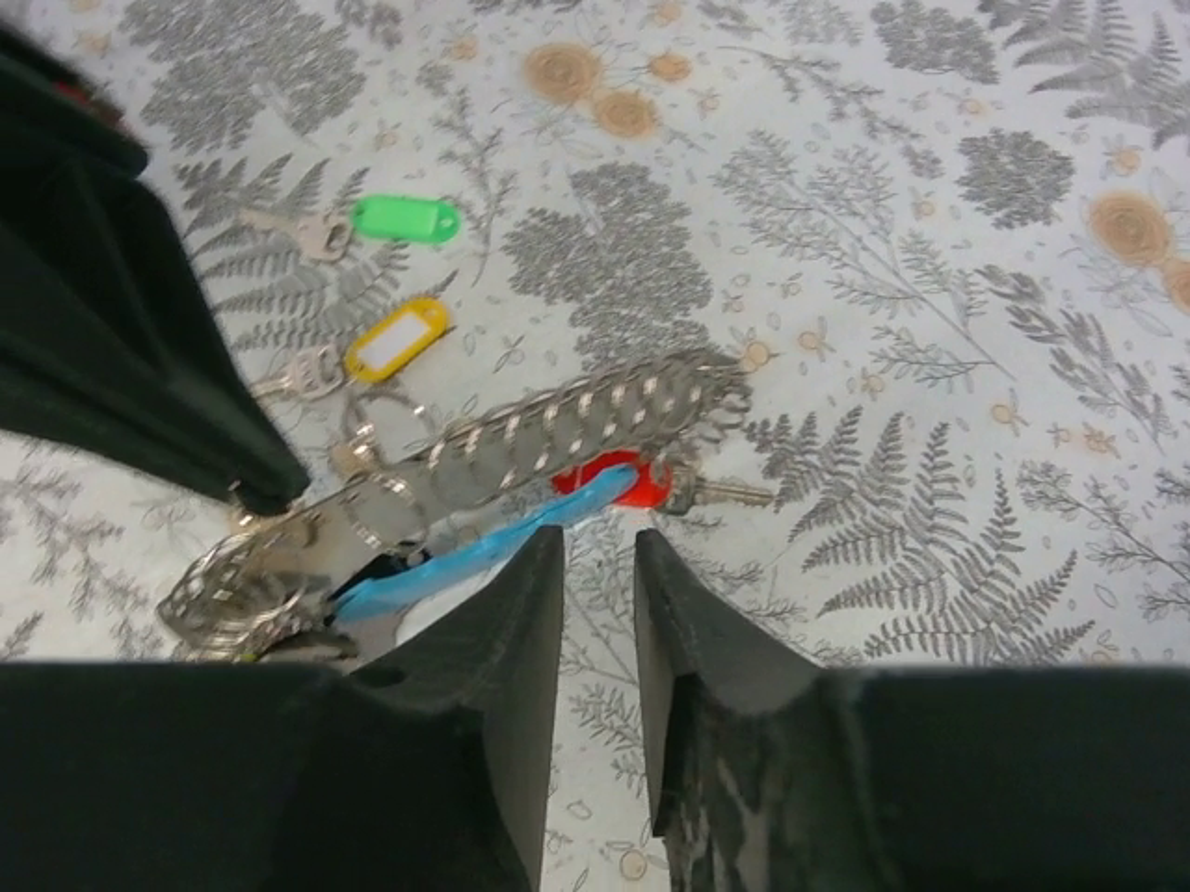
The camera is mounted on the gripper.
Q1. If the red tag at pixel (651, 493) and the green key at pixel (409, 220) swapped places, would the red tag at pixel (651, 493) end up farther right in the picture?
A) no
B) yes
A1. A

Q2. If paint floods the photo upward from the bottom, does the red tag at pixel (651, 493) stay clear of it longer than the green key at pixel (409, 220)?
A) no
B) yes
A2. A

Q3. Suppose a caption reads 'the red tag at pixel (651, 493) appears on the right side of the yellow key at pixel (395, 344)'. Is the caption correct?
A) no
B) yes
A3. B

